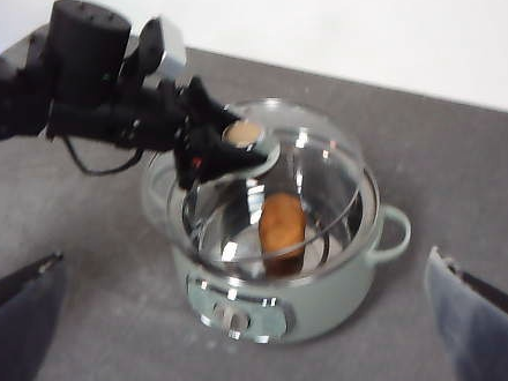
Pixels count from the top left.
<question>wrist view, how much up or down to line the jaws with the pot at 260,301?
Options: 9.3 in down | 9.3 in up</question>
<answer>9.3 in down</answer>
